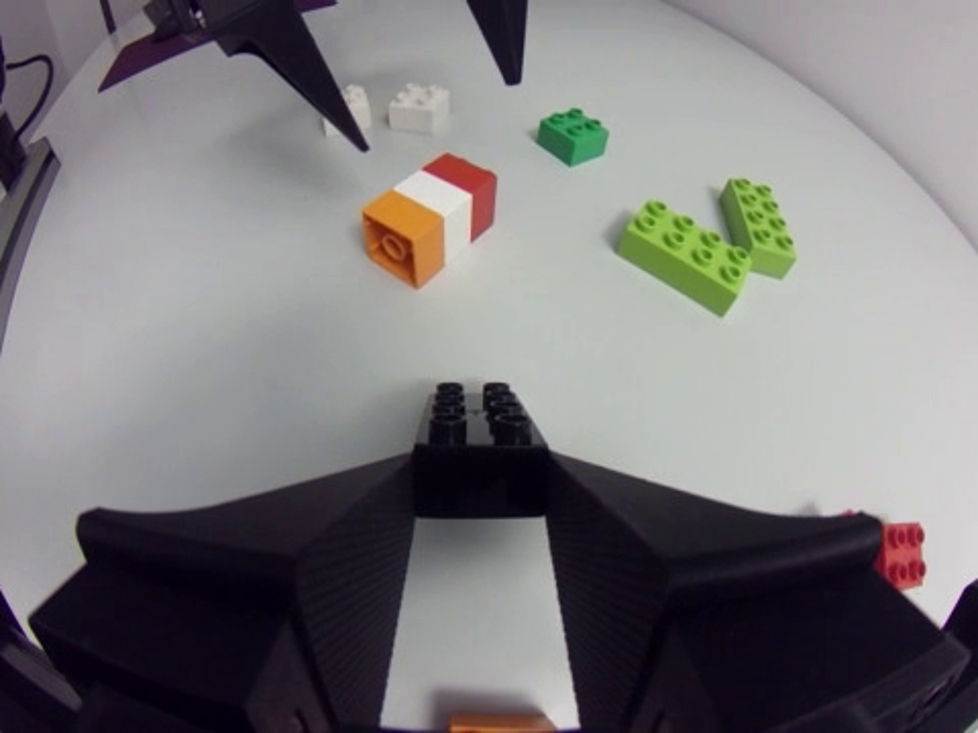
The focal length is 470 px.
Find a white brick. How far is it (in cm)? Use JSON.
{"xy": [426, 190], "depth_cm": 19.7}
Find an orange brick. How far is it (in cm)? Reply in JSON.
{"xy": [398, 222], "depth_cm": 18.4}
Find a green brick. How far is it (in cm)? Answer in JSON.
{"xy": [683, 253], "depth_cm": 20.3}
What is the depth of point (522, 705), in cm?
11.7
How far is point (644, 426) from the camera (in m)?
0.175
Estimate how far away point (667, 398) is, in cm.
18.2
